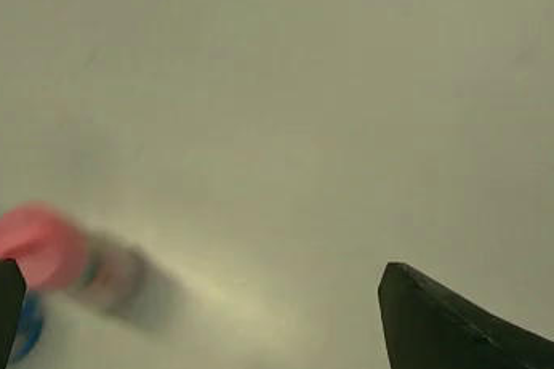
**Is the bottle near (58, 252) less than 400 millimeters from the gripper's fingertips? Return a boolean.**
True

